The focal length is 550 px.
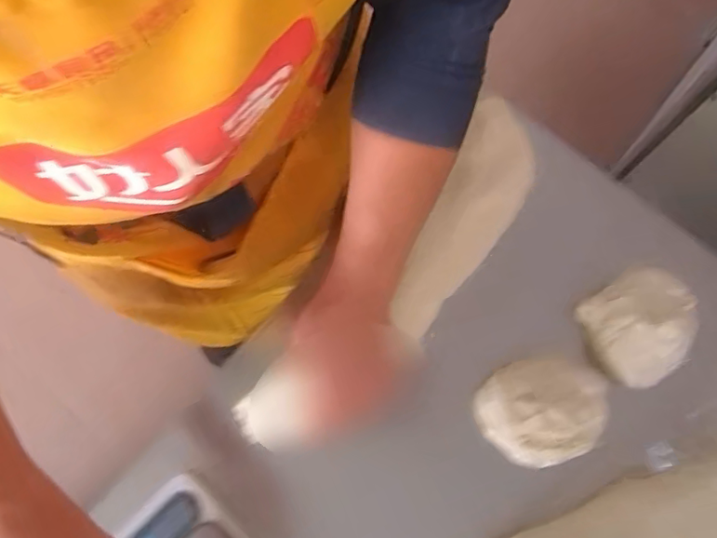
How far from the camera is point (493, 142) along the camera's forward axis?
0.51m

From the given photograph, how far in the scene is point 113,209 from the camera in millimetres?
317

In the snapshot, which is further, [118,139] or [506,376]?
[506,376]

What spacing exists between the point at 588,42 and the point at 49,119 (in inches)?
90.17

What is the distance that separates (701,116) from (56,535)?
0.91 metres

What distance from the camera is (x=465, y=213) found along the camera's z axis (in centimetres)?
50.0

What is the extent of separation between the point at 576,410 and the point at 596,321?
9.2 cm

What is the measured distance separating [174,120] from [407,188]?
0.660 feet

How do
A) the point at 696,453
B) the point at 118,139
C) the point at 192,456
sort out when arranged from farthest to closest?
the point at 192,456 > the point at 696,453 > the point at 118,139

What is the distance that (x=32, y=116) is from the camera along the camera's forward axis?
20.9cm

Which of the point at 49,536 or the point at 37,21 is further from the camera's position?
the point at 49,536

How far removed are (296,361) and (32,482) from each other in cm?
20.5

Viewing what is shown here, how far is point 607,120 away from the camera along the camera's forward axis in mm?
2018

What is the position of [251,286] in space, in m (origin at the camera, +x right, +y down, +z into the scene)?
(-0.119, 0.019, 0.617)

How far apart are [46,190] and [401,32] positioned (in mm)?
226

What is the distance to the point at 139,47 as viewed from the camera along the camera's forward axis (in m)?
0.20

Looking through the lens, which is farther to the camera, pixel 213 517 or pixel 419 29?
pixel 213 517

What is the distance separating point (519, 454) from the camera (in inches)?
18.91

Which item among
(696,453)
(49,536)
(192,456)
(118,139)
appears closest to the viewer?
(118,139)

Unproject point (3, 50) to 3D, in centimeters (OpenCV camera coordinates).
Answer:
(-11.2, -6.9, 17.7)

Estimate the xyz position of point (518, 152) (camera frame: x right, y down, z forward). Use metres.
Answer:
(0.152, -0.111, 0.516)

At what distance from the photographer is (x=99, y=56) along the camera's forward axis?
194 mm

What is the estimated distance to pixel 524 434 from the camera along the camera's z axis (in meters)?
0.47
